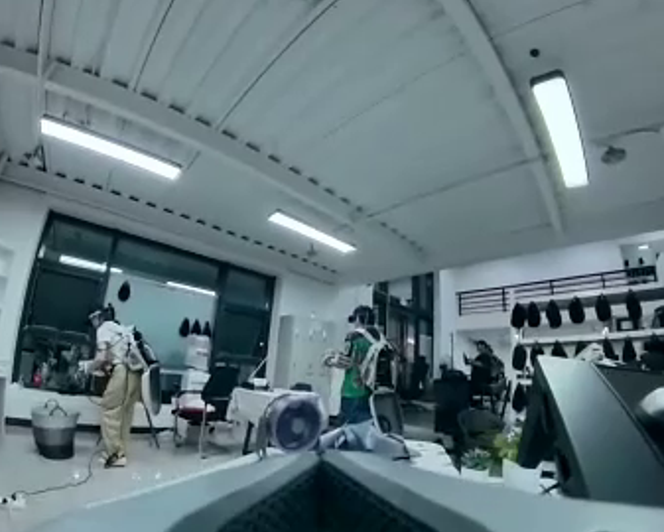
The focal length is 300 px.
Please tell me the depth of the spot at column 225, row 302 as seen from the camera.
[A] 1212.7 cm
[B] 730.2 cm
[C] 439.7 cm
[C]
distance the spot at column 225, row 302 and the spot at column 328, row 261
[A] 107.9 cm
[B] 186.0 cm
[B]
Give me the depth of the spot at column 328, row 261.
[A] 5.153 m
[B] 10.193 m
[A]
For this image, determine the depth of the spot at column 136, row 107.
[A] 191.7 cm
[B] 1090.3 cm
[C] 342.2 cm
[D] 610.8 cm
[A]
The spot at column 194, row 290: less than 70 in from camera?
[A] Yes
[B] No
[B]
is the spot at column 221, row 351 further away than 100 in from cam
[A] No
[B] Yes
[B]
